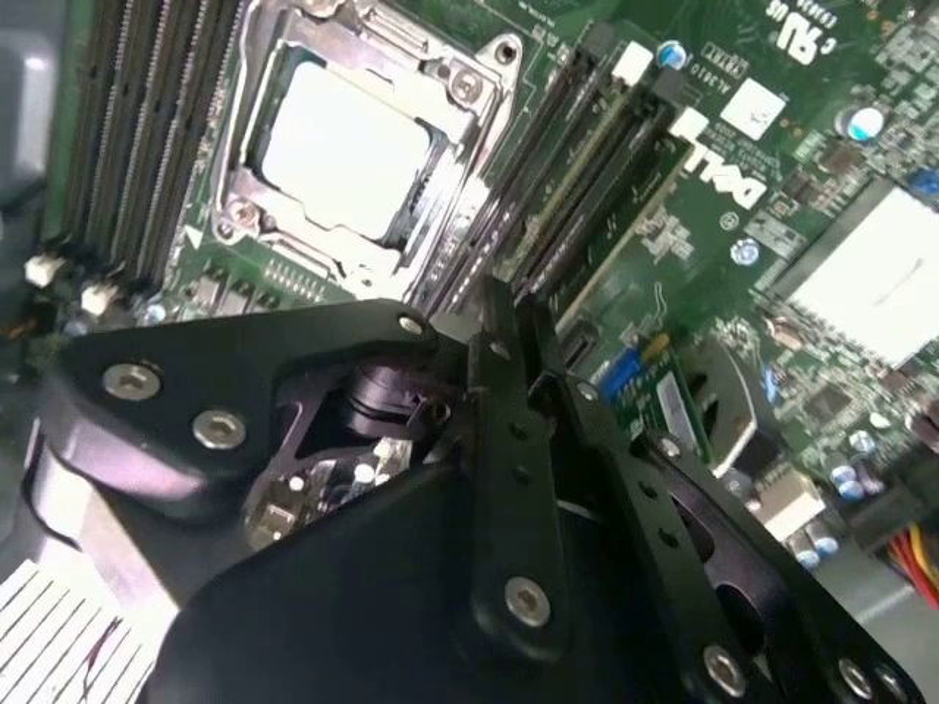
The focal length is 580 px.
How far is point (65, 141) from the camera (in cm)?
19.0
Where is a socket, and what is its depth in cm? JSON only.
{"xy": [352, 147], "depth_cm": 17.2}
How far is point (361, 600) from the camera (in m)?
0.062
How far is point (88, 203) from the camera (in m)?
0.199
